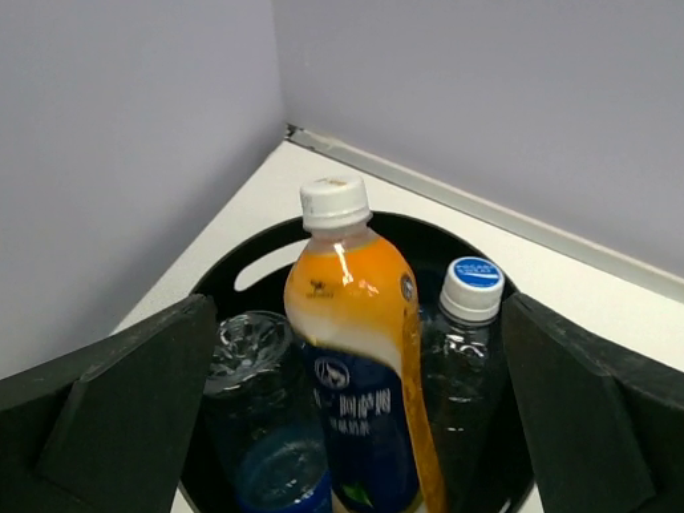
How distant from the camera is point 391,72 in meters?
0.583

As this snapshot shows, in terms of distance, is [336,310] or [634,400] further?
[336,310]

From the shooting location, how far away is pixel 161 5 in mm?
460

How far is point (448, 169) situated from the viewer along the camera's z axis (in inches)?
25.44

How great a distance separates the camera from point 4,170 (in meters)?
0.401

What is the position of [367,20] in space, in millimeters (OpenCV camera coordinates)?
(27, -253, 550)

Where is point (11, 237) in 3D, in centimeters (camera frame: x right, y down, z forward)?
(-26.4, -1.6, 43.2)

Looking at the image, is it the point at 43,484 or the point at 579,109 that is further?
the point at 579,109

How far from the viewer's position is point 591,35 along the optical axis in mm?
443

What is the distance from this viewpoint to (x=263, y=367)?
27.5 centimetres

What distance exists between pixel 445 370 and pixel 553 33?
1.140ft

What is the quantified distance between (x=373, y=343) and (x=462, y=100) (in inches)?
16.81

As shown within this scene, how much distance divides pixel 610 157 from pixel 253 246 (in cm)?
40.7

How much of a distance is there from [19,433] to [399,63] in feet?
1.838

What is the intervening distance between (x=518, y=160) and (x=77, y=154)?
44.6 cm

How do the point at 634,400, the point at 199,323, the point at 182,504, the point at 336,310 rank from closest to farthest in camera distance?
the point at 634,400, the point at 199,323, the point at 336,310, the point at 182,504

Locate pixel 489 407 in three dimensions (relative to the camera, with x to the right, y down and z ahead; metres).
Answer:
(0.084, 0.086, 0.292)

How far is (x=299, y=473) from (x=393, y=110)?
17.92 inches

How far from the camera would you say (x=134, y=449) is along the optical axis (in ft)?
0.347

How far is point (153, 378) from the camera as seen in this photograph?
113mm

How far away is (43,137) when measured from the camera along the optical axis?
1.364 feet

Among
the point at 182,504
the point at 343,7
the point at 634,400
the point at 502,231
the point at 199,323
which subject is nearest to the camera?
the point at 634,400

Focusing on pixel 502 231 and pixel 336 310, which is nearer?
pixel 336 310
